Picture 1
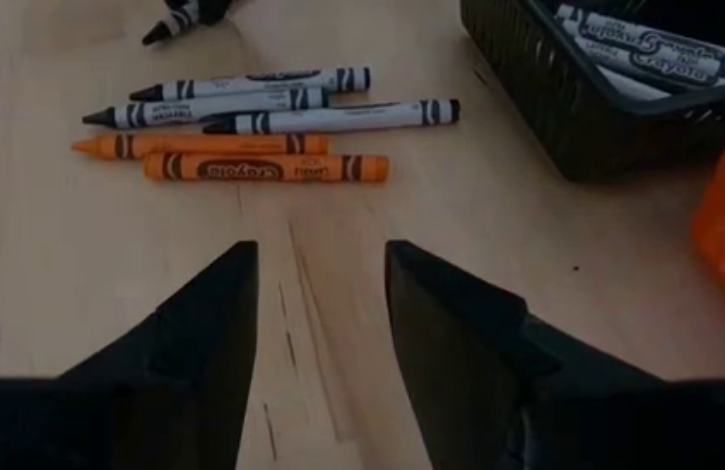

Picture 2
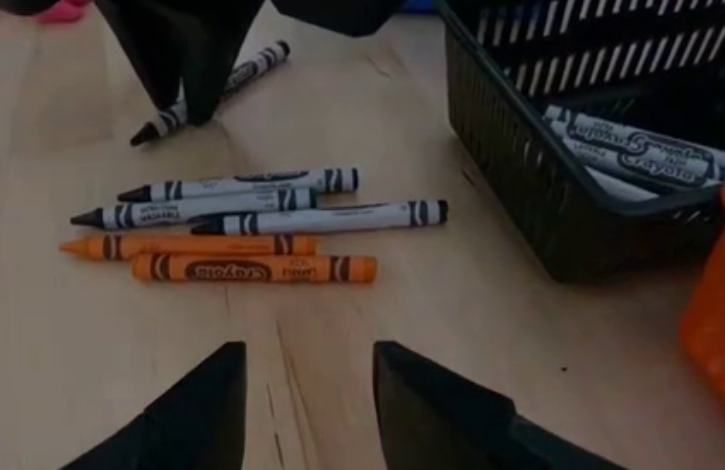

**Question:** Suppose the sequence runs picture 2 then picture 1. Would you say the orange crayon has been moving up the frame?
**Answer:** Yes.

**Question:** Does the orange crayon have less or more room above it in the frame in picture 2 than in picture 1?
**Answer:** More.

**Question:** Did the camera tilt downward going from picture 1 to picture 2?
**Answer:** No.

